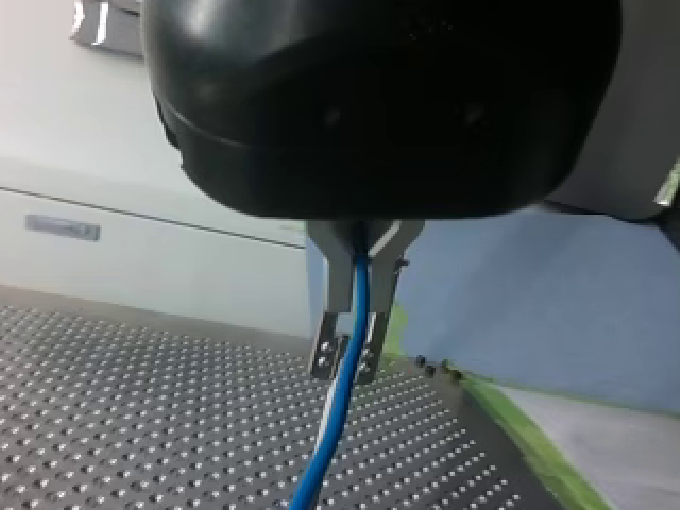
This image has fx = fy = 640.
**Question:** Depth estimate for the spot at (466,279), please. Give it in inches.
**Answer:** Around 40.3 in.

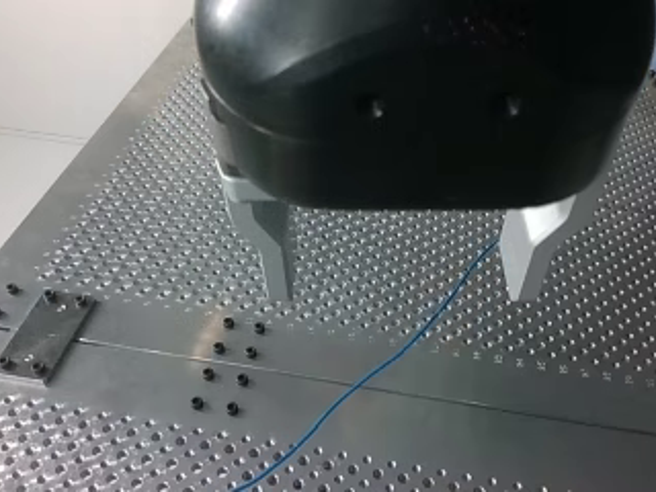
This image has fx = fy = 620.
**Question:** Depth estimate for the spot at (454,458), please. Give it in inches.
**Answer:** Around 19.7 in.

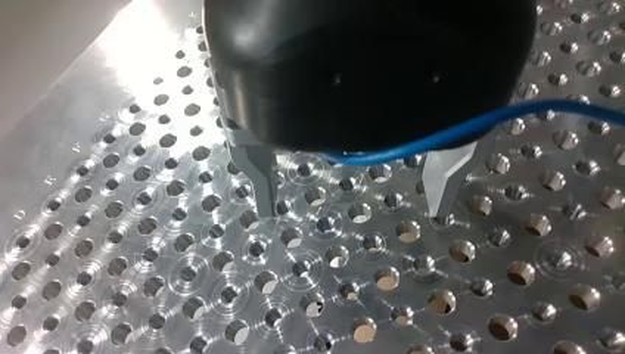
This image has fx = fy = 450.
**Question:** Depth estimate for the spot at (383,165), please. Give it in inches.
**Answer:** Around 7.3 in.

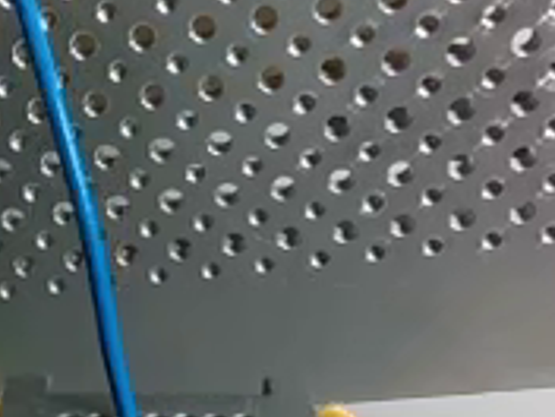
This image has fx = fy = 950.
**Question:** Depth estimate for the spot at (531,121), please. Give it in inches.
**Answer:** Around 12.7 in.

